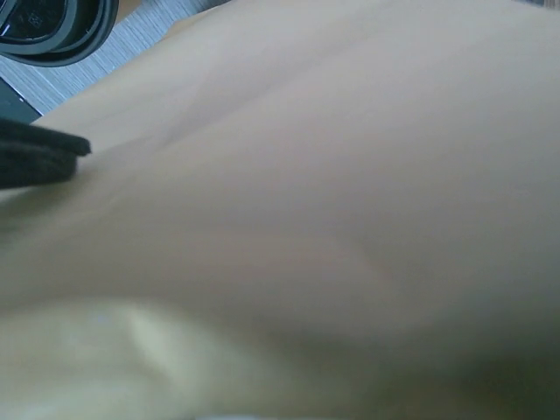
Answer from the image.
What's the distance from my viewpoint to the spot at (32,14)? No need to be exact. 15 cm
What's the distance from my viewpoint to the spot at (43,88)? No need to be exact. 28 cm
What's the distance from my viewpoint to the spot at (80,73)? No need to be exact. 27 cm
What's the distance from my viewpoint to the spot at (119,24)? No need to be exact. 25 cm
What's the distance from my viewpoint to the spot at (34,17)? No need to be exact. 15 cm
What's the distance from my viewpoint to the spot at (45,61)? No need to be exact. 17 cm
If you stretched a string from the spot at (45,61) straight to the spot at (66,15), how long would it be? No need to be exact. 3 cm
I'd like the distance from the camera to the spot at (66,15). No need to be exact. 15 cm
